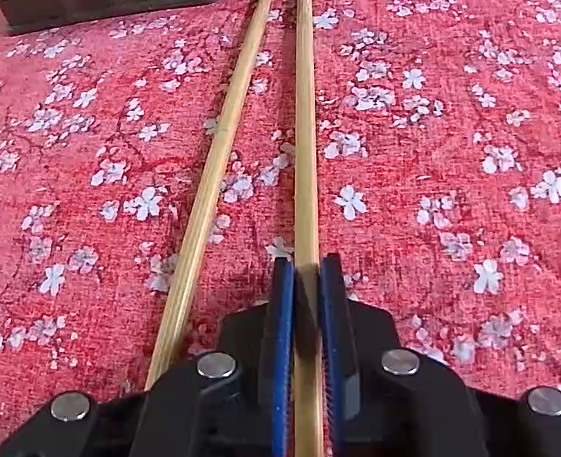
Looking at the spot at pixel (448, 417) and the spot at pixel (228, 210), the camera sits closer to the spot at pixel (448, 417).
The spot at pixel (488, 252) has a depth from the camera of 13 centimeters.
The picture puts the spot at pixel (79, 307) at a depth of 14 centimeters.
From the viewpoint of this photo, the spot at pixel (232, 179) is 15 centimeters away.
